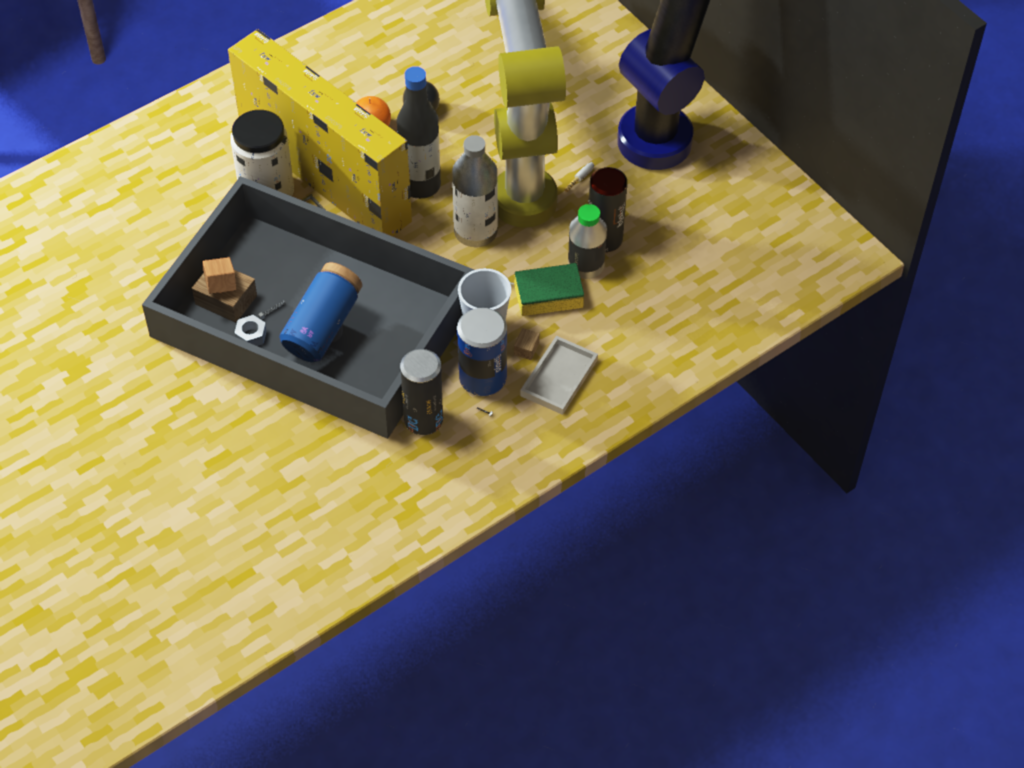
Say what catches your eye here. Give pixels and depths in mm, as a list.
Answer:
- block [219,275]: 2700 mm
- jar [321,312]: 2660 mm

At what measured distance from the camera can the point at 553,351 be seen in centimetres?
272.9

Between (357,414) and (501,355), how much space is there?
0.688 ft

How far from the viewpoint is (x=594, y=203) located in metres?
2.752

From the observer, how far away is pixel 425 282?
109.54 inches

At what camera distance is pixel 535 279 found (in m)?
2.764

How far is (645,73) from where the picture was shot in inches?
110.03

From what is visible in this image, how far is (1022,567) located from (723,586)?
19.67 inches

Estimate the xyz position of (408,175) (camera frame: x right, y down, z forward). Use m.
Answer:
(-0.147, -0.296, 2.778)

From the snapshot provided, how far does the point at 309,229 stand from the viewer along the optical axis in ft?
9.244

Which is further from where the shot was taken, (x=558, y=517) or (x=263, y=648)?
(x=558, y=517)

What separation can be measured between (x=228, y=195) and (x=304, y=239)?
0.128 m

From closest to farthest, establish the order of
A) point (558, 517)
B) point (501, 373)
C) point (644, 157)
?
point (501, 373) → point (644, 157) → point (558, 517)

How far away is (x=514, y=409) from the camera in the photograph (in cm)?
267.6

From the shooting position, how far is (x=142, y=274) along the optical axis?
2.806 metres

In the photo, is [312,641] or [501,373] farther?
[501,373]

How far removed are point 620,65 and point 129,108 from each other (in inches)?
52.85

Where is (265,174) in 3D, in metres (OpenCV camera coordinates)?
(-0.353, -0.300, 2.804)
